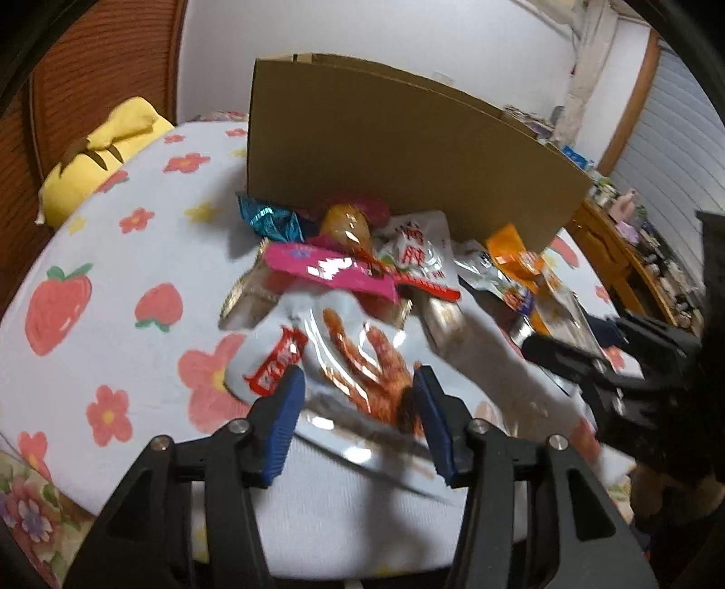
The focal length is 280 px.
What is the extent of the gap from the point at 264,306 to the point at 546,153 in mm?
236

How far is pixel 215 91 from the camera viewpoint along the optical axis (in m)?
1.399

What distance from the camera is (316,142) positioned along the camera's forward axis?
0.174m

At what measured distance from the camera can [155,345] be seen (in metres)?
0.123

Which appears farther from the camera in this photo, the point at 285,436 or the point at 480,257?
the point at 480,257

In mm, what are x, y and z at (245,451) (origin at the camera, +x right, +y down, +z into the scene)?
(-34, 44, 68)

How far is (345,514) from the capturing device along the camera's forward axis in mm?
99

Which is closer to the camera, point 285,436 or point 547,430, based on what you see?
point 285,436

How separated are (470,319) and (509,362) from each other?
43 millimetres

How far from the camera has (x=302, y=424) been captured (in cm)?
11.8

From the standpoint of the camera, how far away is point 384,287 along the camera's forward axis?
0.464 ft

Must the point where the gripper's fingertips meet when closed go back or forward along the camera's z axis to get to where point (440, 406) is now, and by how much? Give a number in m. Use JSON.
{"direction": "back", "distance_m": 0.041}

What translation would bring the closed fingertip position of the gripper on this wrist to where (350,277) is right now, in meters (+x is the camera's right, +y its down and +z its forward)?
(-0.005, -0.046, 0.009)

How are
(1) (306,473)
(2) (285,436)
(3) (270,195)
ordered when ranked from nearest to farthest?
(2) (285,436) < (1) (306,473) < (3) (270,195)

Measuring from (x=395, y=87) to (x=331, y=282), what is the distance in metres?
0.133

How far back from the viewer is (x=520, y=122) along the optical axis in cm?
28.2

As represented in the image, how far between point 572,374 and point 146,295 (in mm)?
245

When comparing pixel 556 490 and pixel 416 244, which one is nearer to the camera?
pixel 556 490

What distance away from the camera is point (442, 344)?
0.163m

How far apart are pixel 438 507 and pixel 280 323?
123 mm

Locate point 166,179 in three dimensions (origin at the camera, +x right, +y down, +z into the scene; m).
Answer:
(-0.199, -0.124, 0.214)

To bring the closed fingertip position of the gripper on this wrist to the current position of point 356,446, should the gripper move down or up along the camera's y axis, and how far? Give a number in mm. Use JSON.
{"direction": "down", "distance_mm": 34}

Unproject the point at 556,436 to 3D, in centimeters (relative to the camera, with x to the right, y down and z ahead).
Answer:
(6.2, 4.3, 6.4)

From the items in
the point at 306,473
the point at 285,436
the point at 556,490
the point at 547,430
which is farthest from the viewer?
the point at 547,430

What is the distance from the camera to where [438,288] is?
17.7 centimetres

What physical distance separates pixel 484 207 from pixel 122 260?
29.6cm

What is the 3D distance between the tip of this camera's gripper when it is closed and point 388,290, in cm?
4.4
